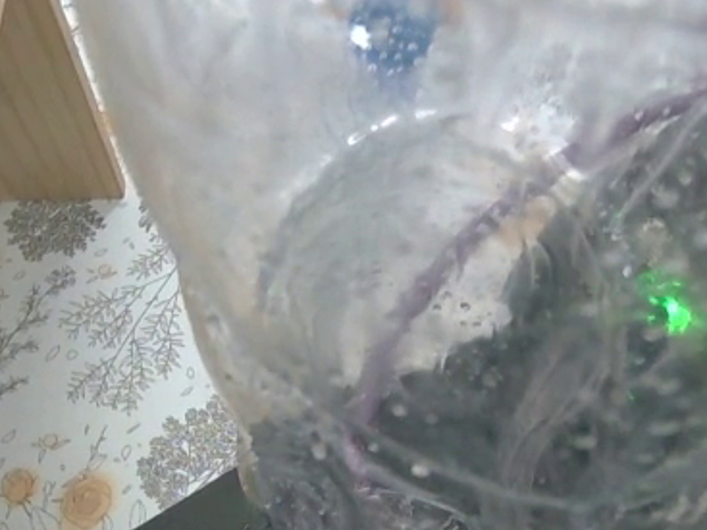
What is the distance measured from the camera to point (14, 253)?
514mm

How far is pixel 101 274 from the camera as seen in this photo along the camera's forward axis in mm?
507

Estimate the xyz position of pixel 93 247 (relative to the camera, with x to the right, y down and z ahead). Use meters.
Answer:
(-0.170, -0.010, 0.519)

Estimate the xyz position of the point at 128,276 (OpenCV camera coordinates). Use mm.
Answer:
(-145, 8, 507)

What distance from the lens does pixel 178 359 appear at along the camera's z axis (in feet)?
1.561

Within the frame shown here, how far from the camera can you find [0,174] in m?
0.515

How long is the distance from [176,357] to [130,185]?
140mm

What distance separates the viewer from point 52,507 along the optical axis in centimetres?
42.4

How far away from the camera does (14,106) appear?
467 mm

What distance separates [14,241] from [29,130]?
80 millimetres

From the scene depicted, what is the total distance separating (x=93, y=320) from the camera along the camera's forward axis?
1.603ft

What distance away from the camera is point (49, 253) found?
51.4 centimetres

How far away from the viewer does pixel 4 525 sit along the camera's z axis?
0.418 m

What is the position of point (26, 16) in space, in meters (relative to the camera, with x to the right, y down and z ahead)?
(-0.167, -0.127, 0.416)
